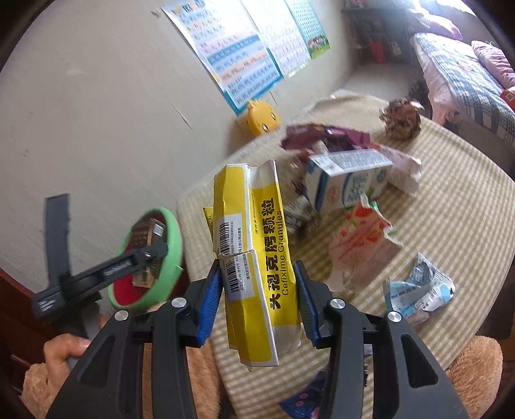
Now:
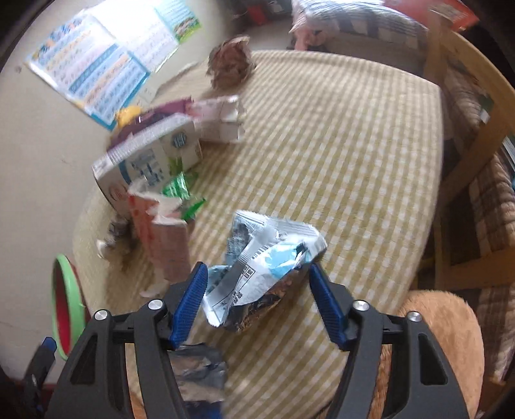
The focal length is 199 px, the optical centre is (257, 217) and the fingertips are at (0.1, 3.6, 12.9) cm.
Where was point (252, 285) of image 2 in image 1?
[433, 301]
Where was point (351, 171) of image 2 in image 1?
[472, 246]
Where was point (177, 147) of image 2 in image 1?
[378, 180]
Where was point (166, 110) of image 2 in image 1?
[349, 135]
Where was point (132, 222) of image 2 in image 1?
[314, 222]
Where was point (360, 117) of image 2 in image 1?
[482, 210]
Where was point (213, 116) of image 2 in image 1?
[404, 168]
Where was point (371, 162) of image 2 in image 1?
[483, 244]
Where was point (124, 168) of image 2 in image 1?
[348, 178]
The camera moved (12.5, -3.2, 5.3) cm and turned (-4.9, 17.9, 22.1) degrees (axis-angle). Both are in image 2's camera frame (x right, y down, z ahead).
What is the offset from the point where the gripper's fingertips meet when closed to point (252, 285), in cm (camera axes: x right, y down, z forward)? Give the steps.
Same point in image 1: (433, 301)
Lens distortion: too large to triangulate
Estimated depth ≈ 10.0 cm
Right of the camera ≈ -0.3 cm
Down from the camera ≈ 3.6 cm
Offset = (right, down, depth) − fingertips = (-0.3, 3.6, 10.0) − (0.1, 3.6, 12.9) = (-0.4, 0.0, -2.9) cm
Between the fingers? maybe
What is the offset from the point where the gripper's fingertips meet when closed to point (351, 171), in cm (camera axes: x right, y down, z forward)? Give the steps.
Same point in image 1: (472, 246)
Lens distortion: too large to triangulate
Estimated depth ≈ 14.3 cm
Right of the camera ≈ 7.5 cm
Down from the camera ≈ -3.6 cm
Offset = (right, down, depth) − fingertips = (7.5, -3.6, 14.3) − (0.1, 3.6, 12.9) = (7.4, -7.2, 1.4) cm
Between the fingers? no
